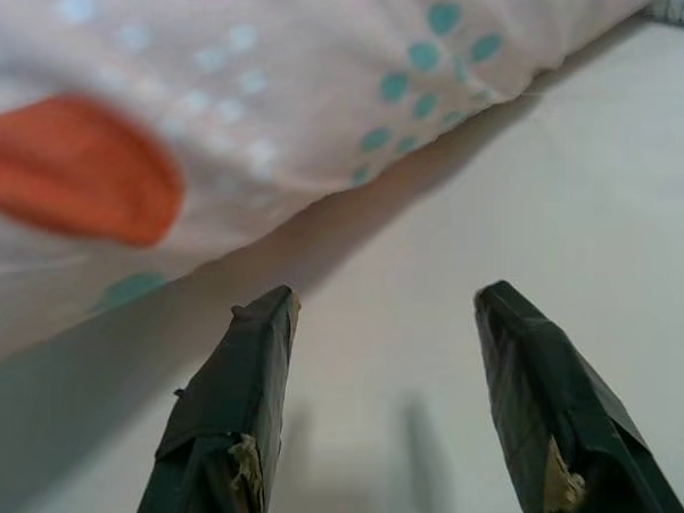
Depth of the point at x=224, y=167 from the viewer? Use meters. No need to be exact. About 0.15 m
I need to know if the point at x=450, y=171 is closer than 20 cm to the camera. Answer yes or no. No
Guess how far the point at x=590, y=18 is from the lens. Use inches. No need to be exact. About 10 in
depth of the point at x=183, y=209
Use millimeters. About 159 mm
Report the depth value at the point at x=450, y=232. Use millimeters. About 269 mm
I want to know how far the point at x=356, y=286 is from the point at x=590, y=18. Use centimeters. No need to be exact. About 20 cm
